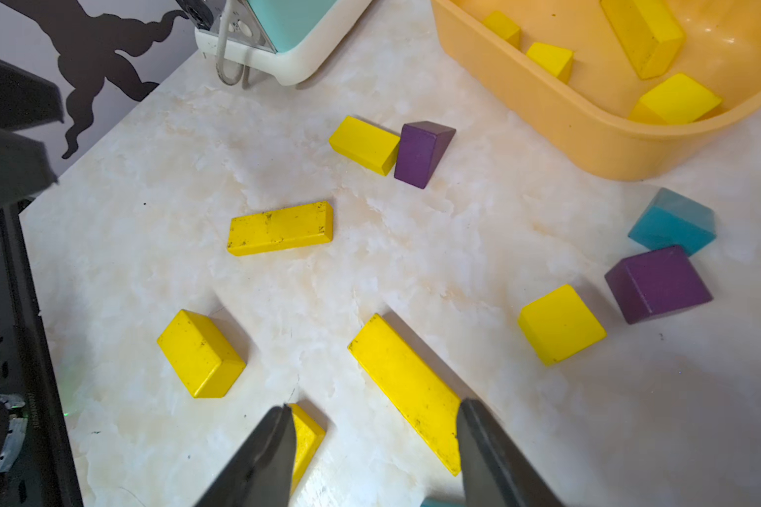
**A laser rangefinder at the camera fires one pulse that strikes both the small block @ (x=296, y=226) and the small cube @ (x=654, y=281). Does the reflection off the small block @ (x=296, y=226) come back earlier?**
no

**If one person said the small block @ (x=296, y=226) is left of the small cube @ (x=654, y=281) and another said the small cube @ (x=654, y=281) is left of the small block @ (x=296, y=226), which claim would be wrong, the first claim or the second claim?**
the second claim

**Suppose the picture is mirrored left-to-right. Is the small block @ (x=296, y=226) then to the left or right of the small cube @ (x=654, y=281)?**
right

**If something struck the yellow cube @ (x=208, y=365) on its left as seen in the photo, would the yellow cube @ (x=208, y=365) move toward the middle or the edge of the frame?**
the middle

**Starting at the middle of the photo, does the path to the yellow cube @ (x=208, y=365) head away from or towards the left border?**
towards

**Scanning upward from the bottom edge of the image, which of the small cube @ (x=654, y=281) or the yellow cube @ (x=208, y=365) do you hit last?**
the small cube

